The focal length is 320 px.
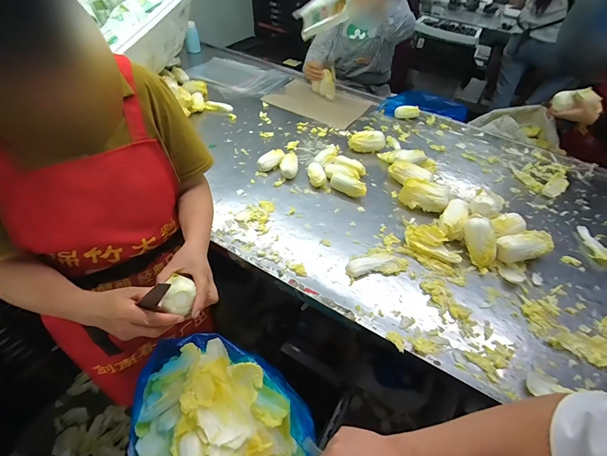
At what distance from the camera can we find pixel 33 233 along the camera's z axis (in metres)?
0.518

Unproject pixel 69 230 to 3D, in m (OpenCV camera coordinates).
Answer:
(-0.401, 0.004, 0.539)

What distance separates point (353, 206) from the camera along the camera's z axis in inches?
38.74

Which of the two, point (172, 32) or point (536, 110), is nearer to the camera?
point (172, 32)

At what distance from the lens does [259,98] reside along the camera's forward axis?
141.9 cm

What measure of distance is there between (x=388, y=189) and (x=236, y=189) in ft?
1.644

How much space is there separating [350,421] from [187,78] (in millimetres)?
1573

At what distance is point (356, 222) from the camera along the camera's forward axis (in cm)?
93.9

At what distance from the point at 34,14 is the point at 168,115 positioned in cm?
23.3

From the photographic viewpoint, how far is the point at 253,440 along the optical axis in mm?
584

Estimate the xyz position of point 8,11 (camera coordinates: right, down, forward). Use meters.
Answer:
(-0.341, -0.251, 0.364)

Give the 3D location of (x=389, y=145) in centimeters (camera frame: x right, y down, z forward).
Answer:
(33.8, -32.3, 123.6)

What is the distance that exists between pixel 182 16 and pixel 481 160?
1296 mm

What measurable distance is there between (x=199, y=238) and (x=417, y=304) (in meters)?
0.521

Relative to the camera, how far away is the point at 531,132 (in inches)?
66.11

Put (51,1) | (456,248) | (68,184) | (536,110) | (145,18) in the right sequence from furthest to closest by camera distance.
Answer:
(536,110) > (145,18) > (456,248) > (68,184) > (51,1)

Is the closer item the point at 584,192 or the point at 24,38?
the point at 24,38

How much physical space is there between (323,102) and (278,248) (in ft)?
3.126

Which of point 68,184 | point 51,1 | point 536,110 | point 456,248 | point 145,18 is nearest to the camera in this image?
point 51,1

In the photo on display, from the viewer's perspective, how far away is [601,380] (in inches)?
25.97

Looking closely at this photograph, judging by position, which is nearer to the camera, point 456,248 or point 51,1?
point 51,1

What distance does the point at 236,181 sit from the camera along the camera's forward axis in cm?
101.4

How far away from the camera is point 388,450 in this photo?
14.45 inches
